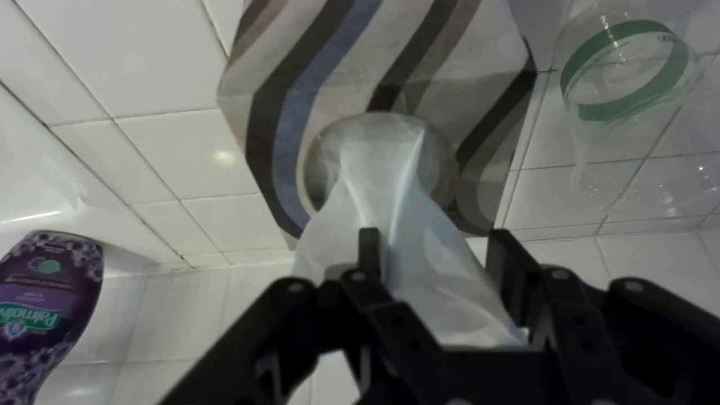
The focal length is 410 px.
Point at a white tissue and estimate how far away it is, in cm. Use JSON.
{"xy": [377, 185], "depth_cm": 16.2}
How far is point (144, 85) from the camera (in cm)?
29.9
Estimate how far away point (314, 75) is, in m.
0.152
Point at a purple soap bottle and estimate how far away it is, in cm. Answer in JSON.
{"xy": [45, 304], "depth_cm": 41.2}
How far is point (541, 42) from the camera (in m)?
0.271
